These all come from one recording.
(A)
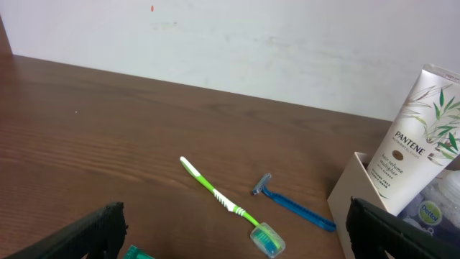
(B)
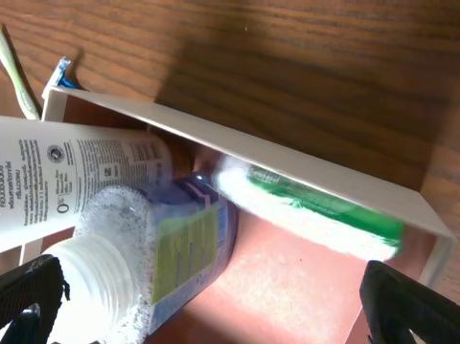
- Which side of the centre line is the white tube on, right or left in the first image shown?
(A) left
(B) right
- (B) right
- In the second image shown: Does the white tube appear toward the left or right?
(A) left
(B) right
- (A) left
